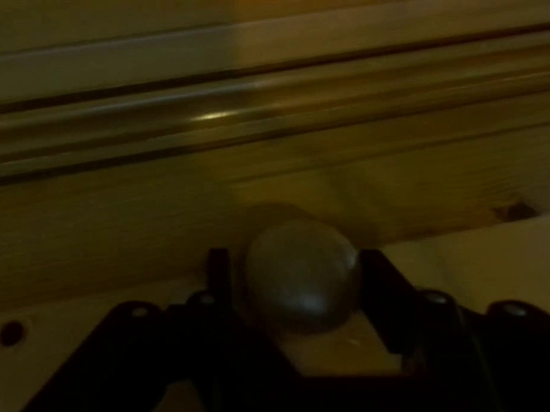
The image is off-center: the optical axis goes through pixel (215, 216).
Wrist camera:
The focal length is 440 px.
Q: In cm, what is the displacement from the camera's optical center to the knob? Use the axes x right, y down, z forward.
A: (3.1, 2.1, 15.4)
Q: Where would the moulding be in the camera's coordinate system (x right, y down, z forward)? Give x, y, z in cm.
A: (-4.5, -4.3, 20.3)
